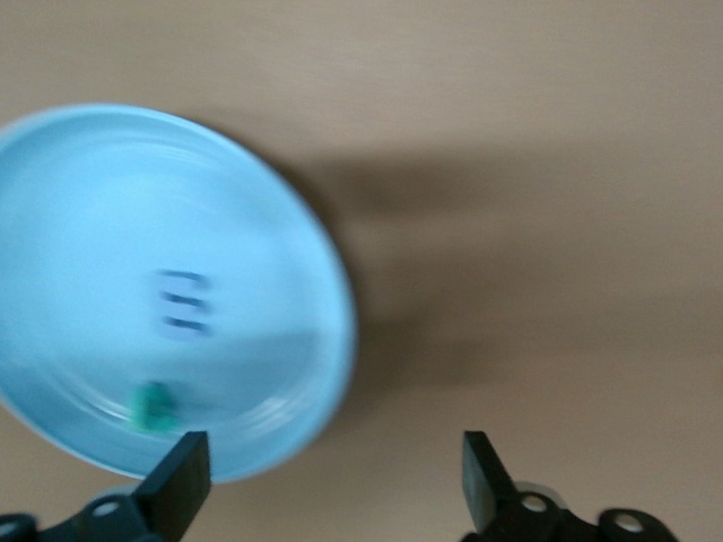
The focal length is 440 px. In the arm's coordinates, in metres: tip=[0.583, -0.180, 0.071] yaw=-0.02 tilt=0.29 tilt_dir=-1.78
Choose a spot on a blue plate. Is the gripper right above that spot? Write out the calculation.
Blue plate: at (68, 192)
Where the gripper would land: (350, 359)
Offset right in the image ≈ -0.130 m
Offset up in the image ≈ 0.083 m
Image right, in the arm's axes = (cos(yaw), sin(yaw)) = (cos(-0.02), sin(-0.02)) = (1.000, -0.020)
Image up, in the arm's axes = (-sin(yaw), cos(yaw)) = (0.020, 1.000)
Move = offset right * image right + offset up * image up = -0.130 * (1.000, -0.020) + 0.083 * (0.020, 1.000) = (-0.128, 0.086) m
Goal = tip + move = (0.583, -0.180) + (-0.128, 0.086) = (0.455, -0.094) m
Distance to move = sqrt((-0.128)^2 + 0.086^2) = 0.154 m
Lined up (within 0.02 m)? 0.154 >= 0.02, so no
